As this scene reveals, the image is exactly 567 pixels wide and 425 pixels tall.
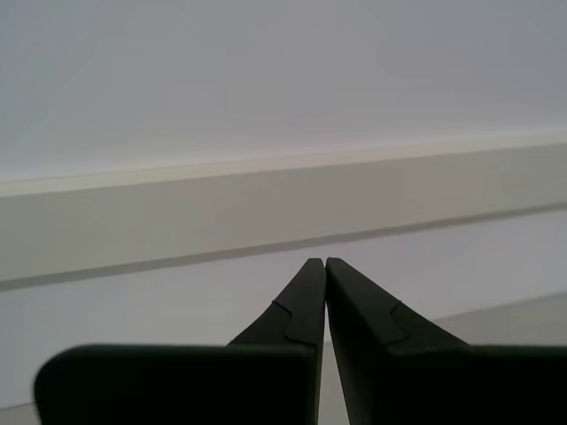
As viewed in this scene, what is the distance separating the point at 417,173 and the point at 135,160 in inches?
15.50

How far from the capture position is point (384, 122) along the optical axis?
1.605 ft

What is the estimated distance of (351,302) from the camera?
0.242 feet

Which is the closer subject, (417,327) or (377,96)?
(417,327)

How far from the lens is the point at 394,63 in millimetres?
451

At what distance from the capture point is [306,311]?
0.068 metres

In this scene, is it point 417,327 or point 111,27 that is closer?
point 417,327

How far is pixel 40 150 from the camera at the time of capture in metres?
0.409

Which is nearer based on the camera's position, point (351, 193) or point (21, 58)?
point (21, 58)

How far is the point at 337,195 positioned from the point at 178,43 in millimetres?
280

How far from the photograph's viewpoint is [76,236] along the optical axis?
44.9 cm

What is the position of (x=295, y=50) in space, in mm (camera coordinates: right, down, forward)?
(12, -198, 417)

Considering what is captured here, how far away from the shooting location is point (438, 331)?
6.1 cm

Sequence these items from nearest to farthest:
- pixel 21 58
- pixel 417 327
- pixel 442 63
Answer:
pixel 417 327 < pixel 21 58 < pixel 442 63

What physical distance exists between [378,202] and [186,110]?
0.301 meters

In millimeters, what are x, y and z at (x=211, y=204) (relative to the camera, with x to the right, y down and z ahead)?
(-99, -12, 465)

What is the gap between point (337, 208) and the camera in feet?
1.677

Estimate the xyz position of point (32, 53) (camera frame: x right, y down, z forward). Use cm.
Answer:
(-26.7, -16.9, 36.2)

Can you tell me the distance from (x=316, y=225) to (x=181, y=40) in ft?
0.981

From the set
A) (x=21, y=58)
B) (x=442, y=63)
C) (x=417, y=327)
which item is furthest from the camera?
(x=442, y=63)

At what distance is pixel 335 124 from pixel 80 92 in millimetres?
314

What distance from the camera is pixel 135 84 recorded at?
1.303 feet

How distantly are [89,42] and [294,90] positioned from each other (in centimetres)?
23.6
